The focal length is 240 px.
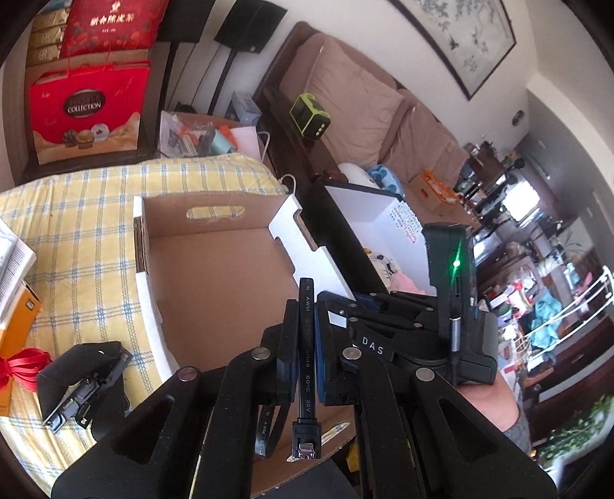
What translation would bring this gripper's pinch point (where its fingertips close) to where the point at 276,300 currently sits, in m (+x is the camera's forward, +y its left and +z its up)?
(0.125, 0.031, -0.024)

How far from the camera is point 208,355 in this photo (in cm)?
18.3

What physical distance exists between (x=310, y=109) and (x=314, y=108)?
14mm

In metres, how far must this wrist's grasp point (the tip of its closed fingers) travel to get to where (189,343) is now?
0.12

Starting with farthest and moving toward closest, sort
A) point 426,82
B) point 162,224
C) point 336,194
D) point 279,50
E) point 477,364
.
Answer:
point 426,82
point 279,50
point 336,194
point 162,224
point 477,364

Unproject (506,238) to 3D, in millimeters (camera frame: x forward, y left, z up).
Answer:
(3233, -3743, 158)

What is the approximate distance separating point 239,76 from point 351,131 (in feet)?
1.82

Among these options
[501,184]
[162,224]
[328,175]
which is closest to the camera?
[162,224]

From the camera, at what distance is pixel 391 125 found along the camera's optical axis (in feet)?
3.65

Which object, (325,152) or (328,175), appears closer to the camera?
(328,175)

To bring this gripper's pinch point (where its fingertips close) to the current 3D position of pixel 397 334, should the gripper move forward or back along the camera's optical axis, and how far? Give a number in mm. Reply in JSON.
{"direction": "forward", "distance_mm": 25}

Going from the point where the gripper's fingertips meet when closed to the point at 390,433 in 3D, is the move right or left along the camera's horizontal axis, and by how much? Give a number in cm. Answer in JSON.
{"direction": "right", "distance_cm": 2.1}

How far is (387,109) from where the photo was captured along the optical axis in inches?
38.13

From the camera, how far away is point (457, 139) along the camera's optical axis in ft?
6.28

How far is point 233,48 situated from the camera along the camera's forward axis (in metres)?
0.58

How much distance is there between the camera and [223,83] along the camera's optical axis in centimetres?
73.8

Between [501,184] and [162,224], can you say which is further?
[501,184]

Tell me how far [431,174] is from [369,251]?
125.9 cm

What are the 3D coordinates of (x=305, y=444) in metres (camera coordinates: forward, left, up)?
(0.065, 0.000, -0.073)

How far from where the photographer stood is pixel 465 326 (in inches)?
4.69

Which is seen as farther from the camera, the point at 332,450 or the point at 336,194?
the point at 336,194

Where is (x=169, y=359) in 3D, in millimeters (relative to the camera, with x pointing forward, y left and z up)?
(119, 86, -71)

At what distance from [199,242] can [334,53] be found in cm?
91.1

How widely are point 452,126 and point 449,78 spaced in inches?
23.50

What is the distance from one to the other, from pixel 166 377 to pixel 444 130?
196.4 centimetres

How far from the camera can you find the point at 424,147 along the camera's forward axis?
127.9 cm

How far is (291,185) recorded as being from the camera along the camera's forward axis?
0.57 metres
